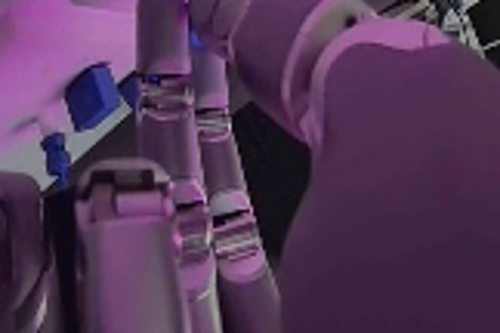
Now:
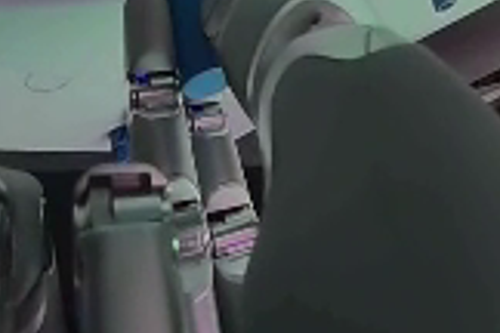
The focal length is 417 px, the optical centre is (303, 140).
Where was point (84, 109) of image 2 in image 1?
out of view
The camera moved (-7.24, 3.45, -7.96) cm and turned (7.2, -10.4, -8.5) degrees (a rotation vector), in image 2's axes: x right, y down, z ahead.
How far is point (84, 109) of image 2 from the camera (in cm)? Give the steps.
In image 1: out of view, so can't triangulate
Depth ≈ 22.3 cm
